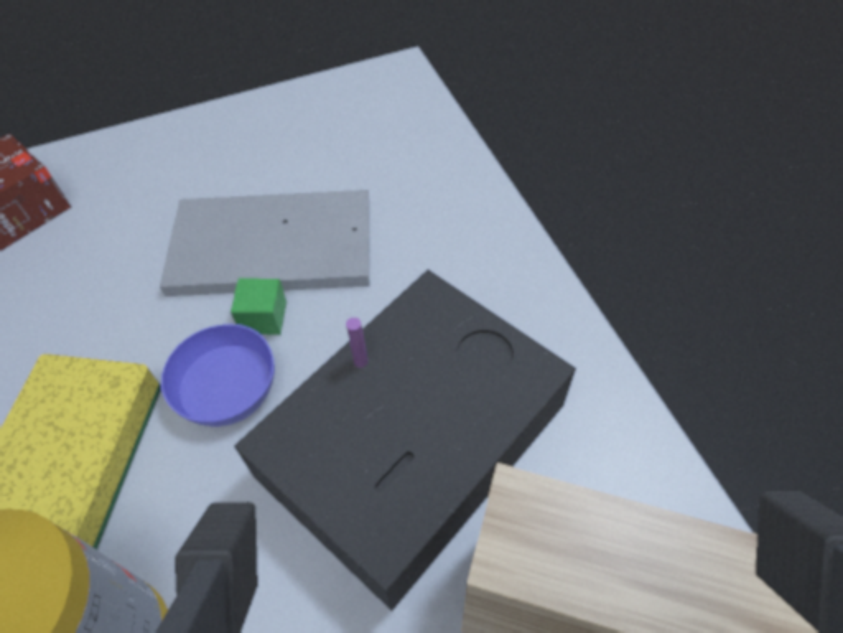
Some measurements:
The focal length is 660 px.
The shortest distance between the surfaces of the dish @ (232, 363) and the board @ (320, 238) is 4 cm.
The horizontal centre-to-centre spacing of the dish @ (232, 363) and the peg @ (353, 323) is 10 cm.
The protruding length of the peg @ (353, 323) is 4 cm.
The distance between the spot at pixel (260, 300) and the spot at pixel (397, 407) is 13 cm.
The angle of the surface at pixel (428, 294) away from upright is 90 deg.
